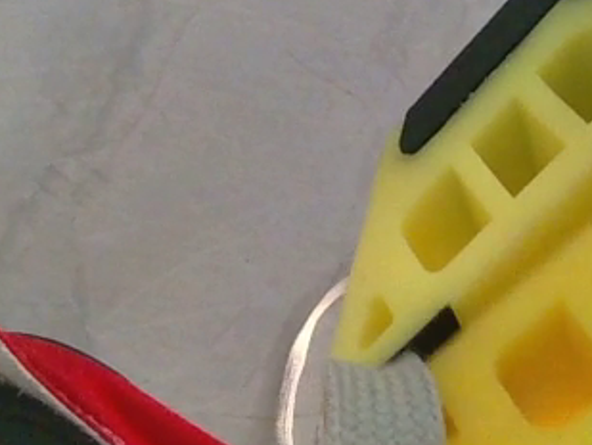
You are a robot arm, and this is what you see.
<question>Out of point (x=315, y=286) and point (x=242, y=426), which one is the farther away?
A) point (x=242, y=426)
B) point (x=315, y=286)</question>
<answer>B) point (x=315, y=286)</answer>
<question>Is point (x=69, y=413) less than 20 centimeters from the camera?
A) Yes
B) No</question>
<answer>A) Yes</answer>
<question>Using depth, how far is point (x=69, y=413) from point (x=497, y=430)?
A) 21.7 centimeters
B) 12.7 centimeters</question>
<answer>B) 12.7 centimeters</answer>
